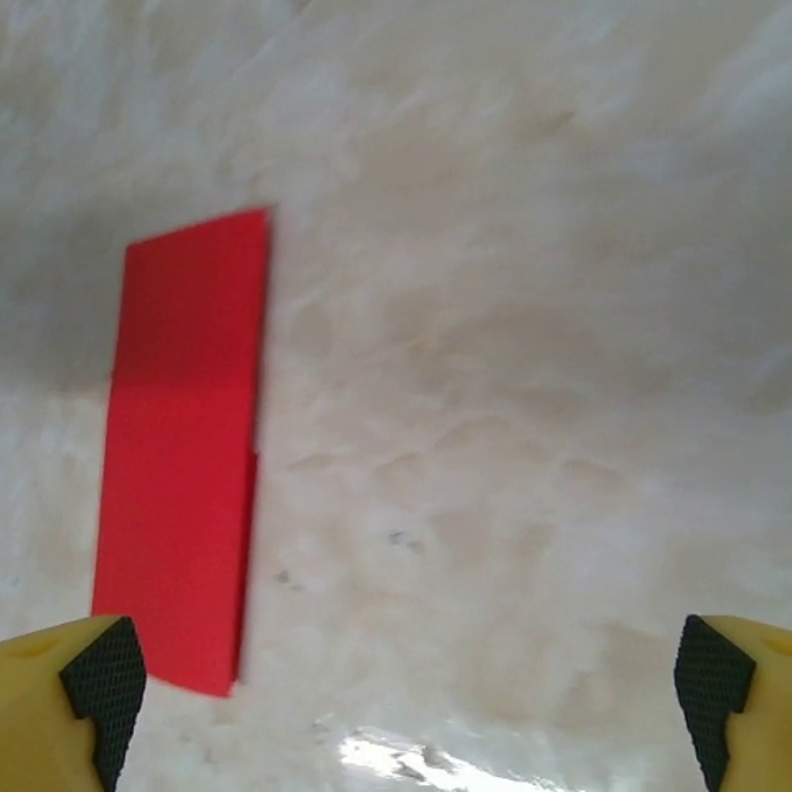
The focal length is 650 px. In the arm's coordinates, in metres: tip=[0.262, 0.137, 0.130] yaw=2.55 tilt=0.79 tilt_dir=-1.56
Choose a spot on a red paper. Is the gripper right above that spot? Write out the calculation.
Red paper: pixel (182, 461)
Where the gripper would land: (604, 578)
Offset right in the image ≈ -0.180 m
Offset up in the image ≈ 0.043 m
Image right, in the arm's axes = (cos(yaw), sin(yaw)) = (cos(2.55), sin(2.55)) = (-0.830, 0.558)
Image up, in the arm's axes = (-sin(yaw), cos(yaw)) = (-0.558, -0.830)
Move = offset right × image right + offset up × image up = -0.180 × (-0.830, 0.558) + 0.043 × (-0.558, -0.830) = (0.125, -0.136) m
Target = tip + move = (0.262, 0.137) + (0.125, -0.136) = (0.387, 0.001) m
Length of the move = √(0.125² + (-0.136)²) = 0.185 m
Lined up (within 0.02 m)? 0.185 ≥ 0.02, so no
